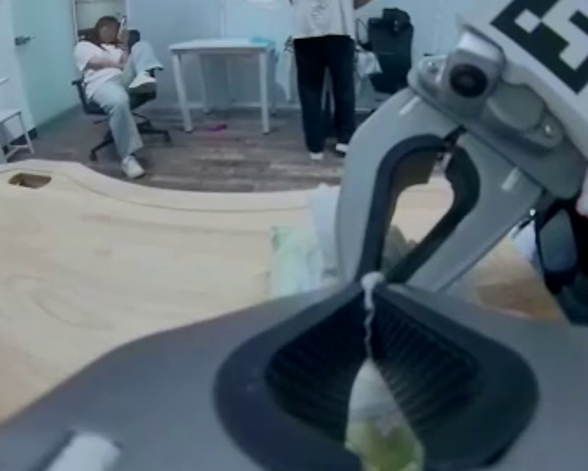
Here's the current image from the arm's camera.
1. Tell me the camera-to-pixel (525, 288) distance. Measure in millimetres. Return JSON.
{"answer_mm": 189}
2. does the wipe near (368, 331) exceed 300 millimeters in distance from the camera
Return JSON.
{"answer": false}
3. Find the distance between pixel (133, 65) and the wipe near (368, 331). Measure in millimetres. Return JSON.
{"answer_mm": 2501}
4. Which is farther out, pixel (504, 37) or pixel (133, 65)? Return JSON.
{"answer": "pixel (133, 65)"}
